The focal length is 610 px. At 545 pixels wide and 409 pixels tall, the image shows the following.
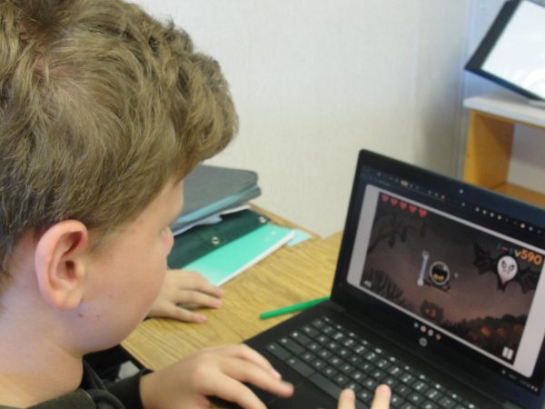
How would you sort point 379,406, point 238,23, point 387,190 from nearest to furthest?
point 379,406 → point 387,190 → point 238,23

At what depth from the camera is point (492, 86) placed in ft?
7.39

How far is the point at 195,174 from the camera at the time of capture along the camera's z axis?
124cm

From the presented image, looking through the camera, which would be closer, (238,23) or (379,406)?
(379,406)

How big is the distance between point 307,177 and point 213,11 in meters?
0.62

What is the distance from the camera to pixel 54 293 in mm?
531

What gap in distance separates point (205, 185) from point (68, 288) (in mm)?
667

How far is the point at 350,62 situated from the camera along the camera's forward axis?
73.4 inches

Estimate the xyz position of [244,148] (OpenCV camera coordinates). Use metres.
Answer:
(-0.08, -0.16, 1.70)

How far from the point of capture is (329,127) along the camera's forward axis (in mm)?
1896

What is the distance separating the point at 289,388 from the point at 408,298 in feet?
0.66

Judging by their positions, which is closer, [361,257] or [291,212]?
[361,257]

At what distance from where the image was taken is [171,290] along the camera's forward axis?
3.10 ft

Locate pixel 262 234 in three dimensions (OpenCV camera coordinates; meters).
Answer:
(-0.02, 0.06, 1.15)

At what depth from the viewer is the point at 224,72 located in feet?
5.17

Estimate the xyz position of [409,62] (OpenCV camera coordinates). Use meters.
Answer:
(0.46, -0.48, 2.05)

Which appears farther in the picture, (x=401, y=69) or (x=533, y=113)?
(x=401, y=69)

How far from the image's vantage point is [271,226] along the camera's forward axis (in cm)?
117

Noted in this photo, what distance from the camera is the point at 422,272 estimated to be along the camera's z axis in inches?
30.8

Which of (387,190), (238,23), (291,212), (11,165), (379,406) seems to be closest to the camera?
(11,165)

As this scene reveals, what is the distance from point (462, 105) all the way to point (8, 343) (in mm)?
2046

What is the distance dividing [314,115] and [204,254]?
0.86m

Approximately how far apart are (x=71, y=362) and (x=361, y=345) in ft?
1.20
